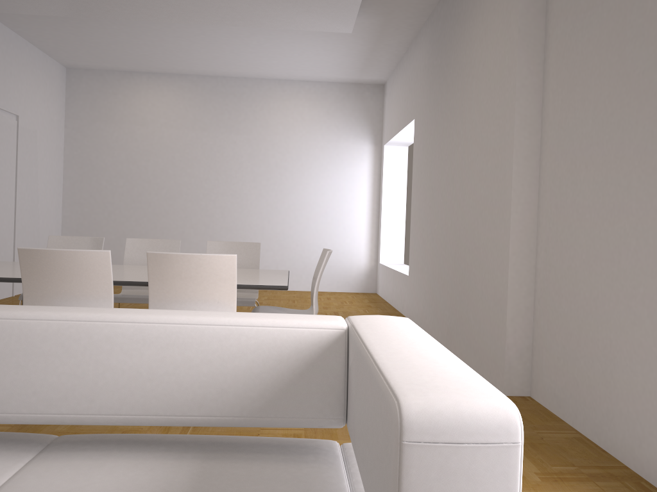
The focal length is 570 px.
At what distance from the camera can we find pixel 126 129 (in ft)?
30.4

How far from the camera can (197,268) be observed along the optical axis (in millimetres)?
3010

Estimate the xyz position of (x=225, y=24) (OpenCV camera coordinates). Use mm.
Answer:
(-1155, -2359, 6378)

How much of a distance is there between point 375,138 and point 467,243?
511cm

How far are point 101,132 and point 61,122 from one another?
605 millimetres

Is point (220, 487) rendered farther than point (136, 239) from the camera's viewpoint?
No

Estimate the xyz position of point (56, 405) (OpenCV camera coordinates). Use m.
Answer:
(-0.64, 0.41, 1.34)

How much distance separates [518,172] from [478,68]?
1.22 m

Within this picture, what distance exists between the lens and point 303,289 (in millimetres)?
9484

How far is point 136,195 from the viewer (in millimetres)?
9288

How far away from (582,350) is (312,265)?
21.5 ft

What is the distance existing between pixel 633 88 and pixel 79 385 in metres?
2.73

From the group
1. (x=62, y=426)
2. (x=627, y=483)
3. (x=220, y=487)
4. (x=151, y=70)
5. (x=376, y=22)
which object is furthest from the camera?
(x=151, y=70)

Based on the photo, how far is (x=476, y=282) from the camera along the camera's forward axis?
4.45 meters

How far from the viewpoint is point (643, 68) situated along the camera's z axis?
8.85 ft

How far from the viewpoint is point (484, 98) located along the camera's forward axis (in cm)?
442

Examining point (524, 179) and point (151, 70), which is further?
point (151, 70)

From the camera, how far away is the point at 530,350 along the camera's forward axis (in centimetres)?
382

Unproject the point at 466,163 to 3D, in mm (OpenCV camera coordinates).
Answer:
(1167, -604, 4824)

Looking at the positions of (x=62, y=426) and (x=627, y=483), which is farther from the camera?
(x=62, y=426)

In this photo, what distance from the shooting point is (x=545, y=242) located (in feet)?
12.1

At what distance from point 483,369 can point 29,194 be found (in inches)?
268

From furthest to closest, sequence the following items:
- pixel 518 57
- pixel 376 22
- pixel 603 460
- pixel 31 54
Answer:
pixel 31 54 > pixel 376 22 > pixel 518 57 > pixel 603 460
